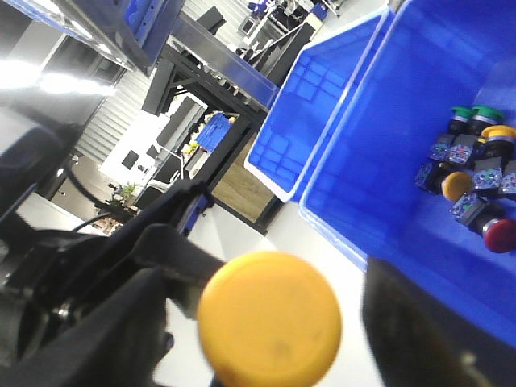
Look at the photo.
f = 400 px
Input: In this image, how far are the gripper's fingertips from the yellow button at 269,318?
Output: 1.5 cm
